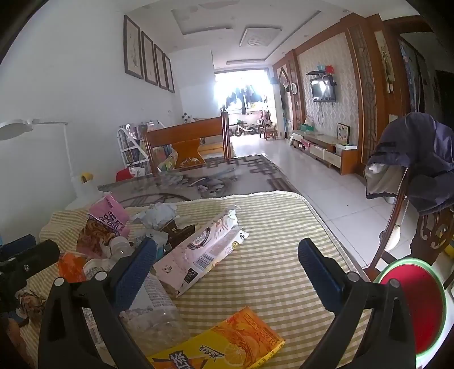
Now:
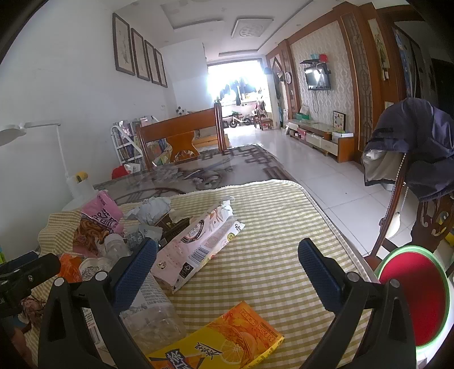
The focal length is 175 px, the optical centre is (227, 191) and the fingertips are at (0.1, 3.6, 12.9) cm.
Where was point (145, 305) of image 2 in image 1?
[151, 308]
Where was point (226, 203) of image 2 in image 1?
[232, 213]
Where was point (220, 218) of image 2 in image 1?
[225, 226]
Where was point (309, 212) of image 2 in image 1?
[311, 223]
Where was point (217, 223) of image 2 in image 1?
[222, 232]
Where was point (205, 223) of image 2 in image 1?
[211, 231]
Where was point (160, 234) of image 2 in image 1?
[165, 239]
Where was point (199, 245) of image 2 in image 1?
[204, 252]
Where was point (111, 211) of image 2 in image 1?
[117, 214]
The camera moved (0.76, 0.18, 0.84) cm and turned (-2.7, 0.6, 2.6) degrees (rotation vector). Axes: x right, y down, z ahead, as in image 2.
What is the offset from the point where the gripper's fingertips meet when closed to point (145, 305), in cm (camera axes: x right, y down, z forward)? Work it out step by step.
Same point in image 1: (151, 308)
Lens distortion: too large to triangulate
Depth by eye ≈ 12.3 cm
Right of the camera ≈ -7.6 cm
Down from the camera ≈ 10.6 cm
From the fingertips = (right, down, depth) − fingertips = (-7.6, 10.6, 12.3) − (0.1, 3.6, 12.9) = (-7.7, 7.0, -0.6) cm
Between the fingers? no
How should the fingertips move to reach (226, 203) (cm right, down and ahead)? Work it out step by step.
Same point in image 1: (232, 213)
Lens distortion: small
With the camera's turn undone = (232, 213) rotated by (2.7, -0.6, -2.6) degrees = (231, 204)
Parallax in x = 231 − 226 = 5 px, too small to triangulate
Depth by eye ≈ 27.8 cm
Right of the camera = (x − centre x) × depth / focal length = (226 − 227) × 27.8 / 175 = -0.2 cm
Down from the camera = (y − centre y) × depth / focal length = (203 − 191) × 27.8 / 175 = 1.9 cm
From the fingertips = (right, down, depth) − fingertips = (-0.2, 1.9, 27.8) − (0.1, 3.6, 12.9) = (-0.3, -1.7, 14.9) cm
Between the fingers? no
